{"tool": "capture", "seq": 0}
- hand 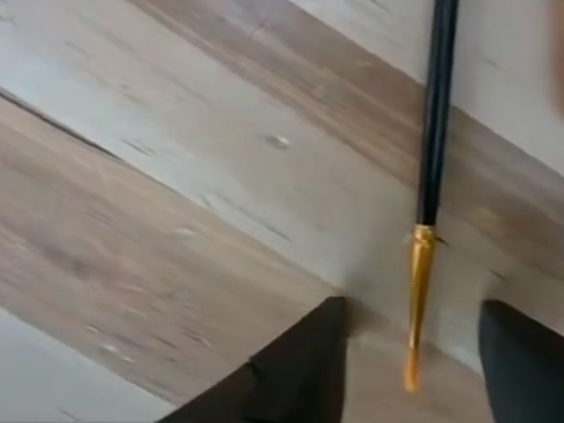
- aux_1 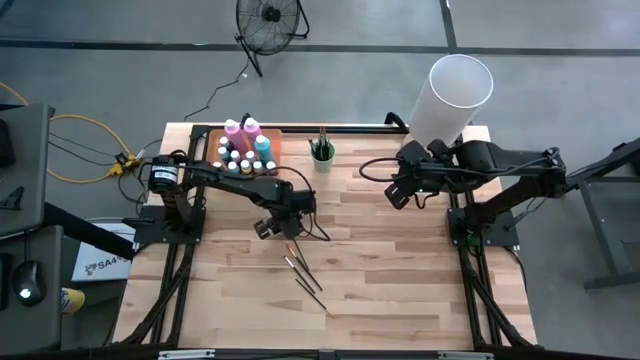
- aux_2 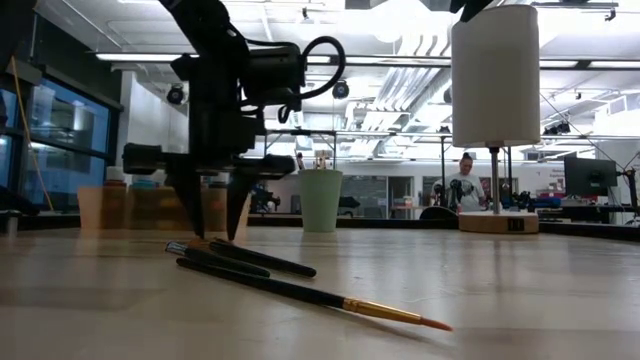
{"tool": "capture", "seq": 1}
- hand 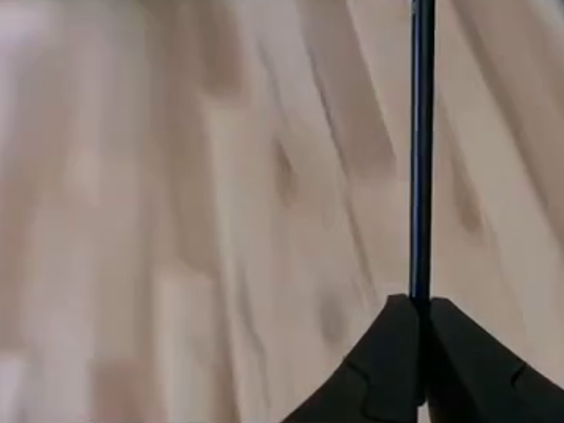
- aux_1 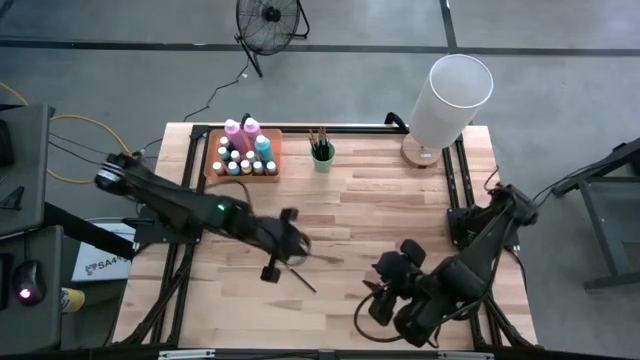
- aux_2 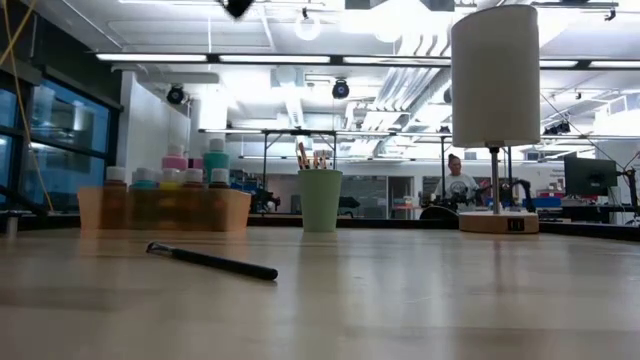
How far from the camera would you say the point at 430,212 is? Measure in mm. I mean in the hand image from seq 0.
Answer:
79 mm
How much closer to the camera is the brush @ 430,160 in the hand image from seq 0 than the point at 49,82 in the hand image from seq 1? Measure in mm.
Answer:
381 mm
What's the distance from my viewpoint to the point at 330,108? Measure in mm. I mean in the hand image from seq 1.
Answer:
394 mm
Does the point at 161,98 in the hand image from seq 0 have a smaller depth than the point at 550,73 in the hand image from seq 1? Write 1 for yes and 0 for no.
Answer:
1
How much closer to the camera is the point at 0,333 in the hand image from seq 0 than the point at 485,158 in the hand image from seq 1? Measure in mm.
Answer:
252 mm
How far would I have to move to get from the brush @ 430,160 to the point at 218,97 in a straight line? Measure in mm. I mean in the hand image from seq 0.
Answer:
34 mm
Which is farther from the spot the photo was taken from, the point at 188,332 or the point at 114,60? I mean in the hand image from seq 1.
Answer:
The point at 114,60
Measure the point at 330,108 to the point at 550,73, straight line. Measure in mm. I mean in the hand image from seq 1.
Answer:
173 mm
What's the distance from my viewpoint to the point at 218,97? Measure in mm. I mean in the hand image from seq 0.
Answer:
82 mm
